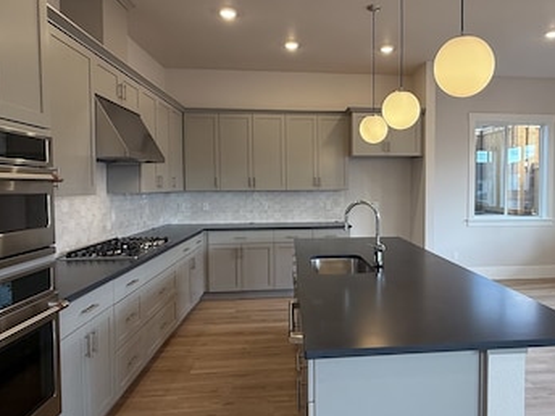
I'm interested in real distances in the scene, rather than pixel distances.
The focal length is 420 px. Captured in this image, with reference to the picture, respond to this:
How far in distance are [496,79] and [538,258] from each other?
107 inches

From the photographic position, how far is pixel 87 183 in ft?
10.4

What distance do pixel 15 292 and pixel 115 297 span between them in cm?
105

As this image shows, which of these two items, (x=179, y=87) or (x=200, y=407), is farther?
(x=179, y=87)

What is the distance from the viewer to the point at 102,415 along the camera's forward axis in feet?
8.69

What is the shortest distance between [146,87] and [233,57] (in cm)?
133

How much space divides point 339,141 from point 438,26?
77.3 inches

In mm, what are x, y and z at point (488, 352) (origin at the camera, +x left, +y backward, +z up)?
(-718, -1335, -487)

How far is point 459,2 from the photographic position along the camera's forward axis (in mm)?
3329

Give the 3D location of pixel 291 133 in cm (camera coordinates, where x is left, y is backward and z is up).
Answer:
(-24, -550, 97)

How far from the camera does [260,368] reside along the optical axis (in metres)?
3.34

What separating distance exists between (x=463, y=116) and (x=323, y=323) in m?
5.18

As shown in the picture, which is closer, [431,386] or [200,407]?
[431,386]

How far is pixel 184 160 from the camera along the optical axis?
5.59m

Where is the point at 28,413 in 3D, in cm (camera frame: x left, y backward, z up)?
(93, -183, -79)

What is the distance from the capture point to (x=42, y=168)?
1.92 m

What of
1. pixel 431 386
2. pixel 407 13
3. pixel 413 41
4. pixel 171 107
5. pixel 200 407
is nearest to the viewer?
pixel 431 386

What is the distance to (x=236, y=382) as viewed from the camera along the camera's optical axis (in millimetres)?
3141

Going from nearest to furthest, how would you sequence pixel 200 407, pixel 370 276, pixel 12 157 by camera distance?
pixel 12 157 → pixel 370 276 → pixel 200 407

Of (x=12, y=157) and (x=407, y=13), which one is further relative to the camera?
(x=407, y=13)

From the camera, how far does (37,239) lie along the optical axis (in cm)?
188

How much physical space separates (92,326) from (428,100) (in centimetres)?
432

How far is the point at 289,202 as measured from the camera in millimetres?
5901
